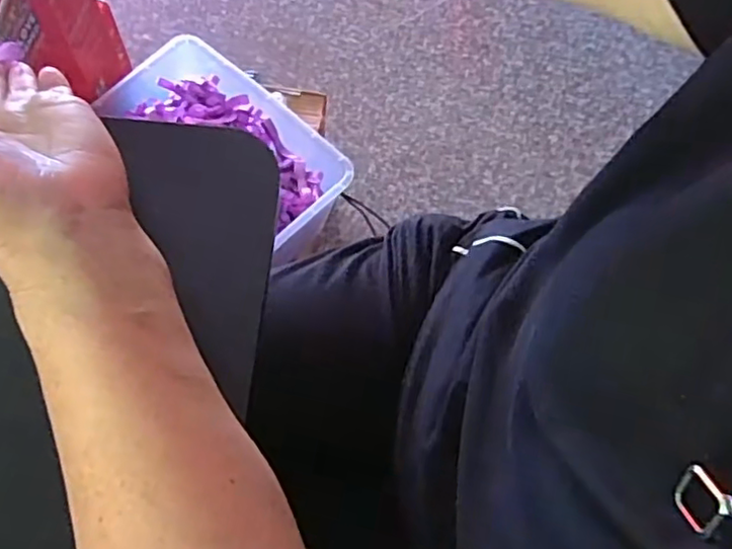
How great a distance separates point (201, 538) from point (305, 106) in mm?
778

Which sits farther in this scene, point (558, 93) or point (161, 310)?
point (558, 93)

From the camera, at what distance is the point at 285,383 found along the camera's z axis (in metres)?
0.435

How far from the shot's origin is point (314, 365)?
1.462ft

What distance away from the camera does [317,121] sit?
89.8 cm

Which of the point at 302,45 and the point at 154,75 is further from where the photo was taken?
the point at 302,45

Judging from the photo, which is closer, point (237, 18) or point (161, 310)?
point (161, 310)

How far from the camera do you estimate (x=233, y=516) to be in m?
0.208

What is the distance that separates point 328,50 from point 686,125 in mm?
1123

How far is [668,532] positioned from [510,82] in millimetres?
1182

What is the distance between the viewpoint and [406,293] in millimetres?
491

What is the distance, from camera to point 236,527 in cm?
20.6

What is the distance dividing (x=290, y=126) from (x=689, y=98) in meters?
0.552

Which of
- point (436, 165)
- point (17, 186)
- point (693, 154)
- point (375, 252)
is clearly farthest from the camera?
point (436, 165)

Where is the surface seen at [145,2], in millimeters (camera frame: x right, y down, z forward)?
(-478, -590, 1301)

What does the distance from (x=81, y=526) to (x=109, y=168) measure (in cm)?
13.2

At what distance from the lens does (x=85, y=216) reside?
0.226 metres

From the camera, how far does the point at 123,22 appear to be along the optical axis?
4.238 feet

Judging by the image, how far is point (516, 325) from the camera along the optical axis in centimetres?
35.0

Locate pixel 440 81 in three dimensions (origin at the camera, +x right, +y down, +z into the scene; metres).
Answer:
(0.143, -0.385, 1.283)

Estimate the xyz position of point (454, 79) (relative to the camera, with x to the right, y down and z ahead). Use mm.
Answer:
(169, -390, 1288)

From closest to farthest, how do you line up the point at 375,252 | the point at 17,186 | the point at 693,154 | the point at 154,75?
the point at 17,186 → the point at 693,154 → the point at 375,252 → the point at 154,75

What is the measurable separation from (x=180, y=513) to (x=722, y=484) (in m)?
0.167
